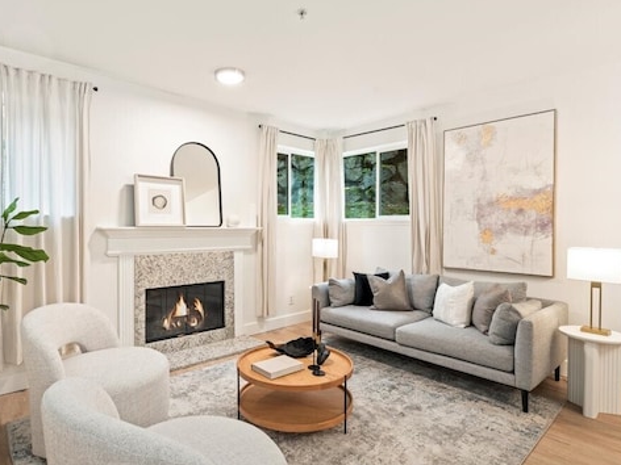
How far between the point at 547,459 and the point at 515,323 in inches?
36.9

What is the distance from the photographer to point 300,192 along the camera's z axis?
541 cm

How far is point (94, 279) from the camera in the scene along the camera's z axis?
331cm

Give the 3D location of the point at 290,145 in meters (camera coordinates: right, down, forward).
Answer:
(-0.30, -1.21, 5.16)

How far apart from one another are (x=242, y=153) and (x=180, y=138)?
0.83 m

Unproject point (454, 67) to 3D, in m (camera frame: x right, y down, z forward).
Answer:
(1.26, -1.47, 3.45)

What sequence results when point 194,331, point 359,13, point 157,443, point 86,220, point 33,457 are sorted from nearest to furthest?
point 157,443 < point 33,457 < point 359,13 < point 86,220 < point 194,331

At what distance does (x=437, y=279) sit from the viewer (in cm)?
418

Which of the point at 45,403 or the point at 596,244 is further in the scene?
the point at 596,244

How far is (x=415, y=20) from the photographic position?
263 centimetres

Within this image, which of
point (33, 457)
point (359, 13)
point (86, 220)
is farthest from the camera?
point (86, 220)

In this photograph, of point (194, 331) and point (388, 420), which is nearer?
point (388, 420)

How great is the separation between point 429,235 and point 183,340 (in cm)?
301

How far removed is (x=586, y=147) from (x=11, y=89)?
4.90 m

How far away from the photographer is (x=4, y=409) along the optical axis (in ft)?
8.49

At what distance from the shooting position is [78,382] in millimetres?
1241

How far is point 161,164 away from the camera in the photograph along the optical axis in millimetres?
3811

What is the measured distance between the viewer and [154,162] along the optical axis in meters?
3.76

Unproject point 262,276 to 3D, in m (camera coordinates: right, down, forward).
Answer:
(-0.62, 0.55, 4.68)

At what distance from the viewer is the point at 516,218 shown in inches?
153

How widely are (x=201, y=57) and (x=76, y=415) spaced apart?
2853 millimetres

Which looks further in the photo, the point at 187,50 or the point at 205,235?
the point at 205,235

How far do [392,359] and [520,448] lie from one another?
157cm
